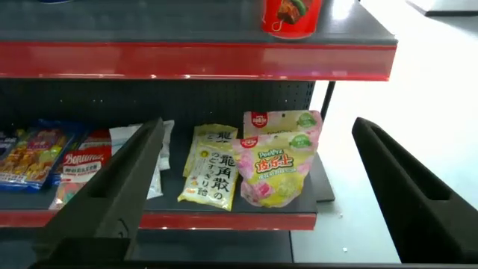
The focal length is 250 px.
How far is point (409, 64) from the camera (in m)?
1.984
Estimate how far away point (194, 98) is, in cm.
71.4
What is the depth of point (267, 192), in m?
0.556
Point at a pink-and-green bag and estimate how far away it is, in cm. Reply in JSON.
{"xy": [280, 161], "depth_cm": 52.1}
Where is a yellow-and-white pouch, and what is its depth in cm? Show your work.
Position in the image: (213, 175)
Endpoints: (191, 169), (236, 178)
Size in the image = sqrt((236 - 191)^2 + (178 - 169)^2) = 46 px
Real size ≈ 11.8 cm
Depth = focal length * real size / size in the image = 250 * 11.8 / 46 = 64.1 cm
